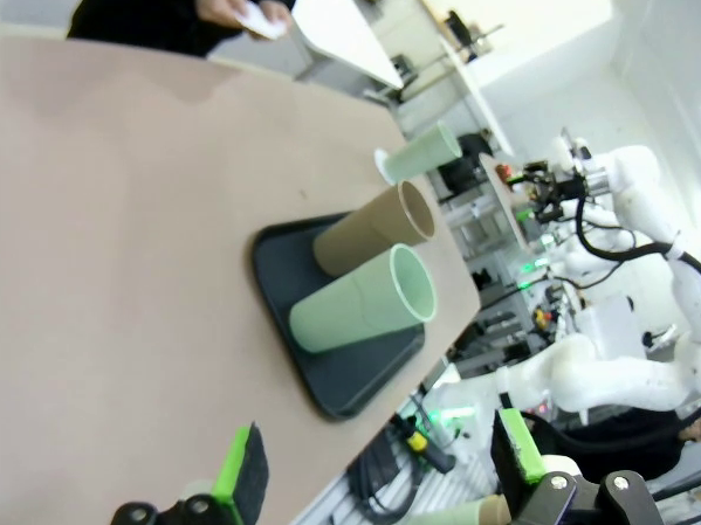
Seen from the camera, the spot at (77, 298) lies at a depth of 0.310 meters.
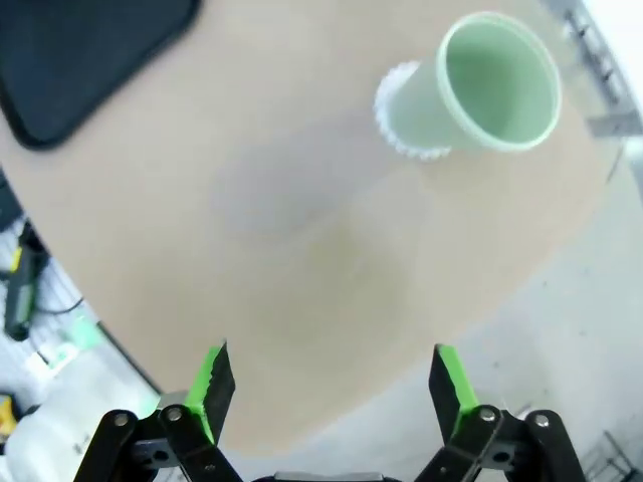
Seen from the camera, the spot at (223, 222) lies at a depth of 0.336 meters.
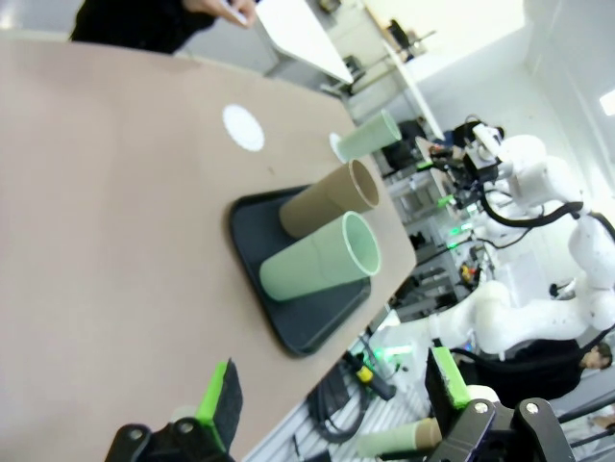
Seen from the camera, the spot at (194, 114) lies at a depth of 0.524 meters.
